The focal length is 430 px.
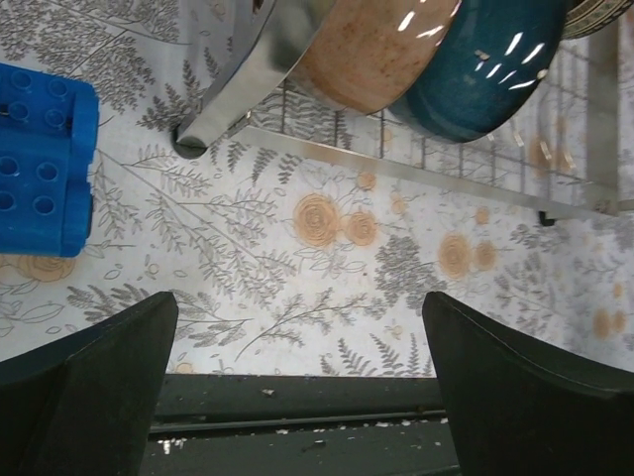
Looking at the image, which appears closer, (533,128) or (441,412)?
(441,412)

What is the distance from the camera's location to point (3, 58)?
0.733 feet

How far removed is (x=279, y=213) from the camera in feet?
0.992

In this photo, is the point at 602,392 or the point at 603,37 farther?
the point at 603,37

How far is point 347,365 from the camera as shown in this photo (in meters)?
0.326

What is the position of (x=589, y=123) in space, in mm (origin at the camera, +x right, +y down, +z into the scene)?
(264, -111, 415)

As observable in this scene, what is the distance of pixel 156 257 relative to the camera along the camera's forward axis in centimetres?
25.9

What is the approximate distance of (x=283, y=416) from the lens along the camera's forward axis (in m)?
0.301

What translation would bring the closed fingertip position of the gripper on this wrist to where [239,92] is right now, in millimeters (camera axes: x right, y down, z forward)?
(-28, -83, 34)

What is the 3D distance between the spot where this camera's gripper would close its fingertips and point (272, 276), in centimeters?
15.1

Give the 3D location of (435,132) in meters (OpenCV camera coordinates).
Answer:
(0.073, -0.065, 0.265)

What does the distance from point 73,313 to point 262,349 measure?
119 millimetres

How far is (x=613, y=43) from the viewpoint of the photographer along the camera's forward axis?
408mm

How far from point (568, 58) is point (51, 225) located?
549 mm

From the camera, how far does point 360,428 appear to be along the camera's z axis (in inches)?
12.95

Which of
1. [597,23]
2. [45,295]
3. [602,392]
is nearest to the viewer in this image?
[602,392]

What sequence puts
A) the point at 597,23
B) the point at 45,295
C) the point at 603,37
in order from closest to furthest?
the point at 45,295, the point at 597,23, the point at 603,37

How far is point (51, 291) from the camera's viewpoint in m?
0.230

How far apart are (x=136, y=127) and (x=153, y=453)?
198mm

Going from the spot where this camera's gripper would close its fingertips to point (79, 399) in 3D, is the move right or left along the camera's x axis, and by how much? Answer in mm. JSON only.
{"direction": "left", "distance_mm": 42}

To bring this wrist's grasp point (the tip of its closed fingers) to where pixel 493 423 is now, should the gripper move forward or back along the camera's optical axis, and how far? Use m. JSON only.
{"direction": "back", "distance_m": 0.053}

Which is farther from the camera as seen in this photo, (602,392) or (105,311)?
(105,311)

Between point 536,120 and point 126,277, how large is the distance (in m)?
0.433

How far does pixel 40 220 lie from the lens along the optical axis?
7.78 inches

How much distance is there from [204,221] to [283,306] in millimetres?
81

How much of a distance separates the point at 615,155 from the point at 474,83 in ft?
0.835

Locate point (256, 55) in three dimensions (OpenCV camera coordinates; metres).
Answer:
(-0.022, -0.067, 0.155)
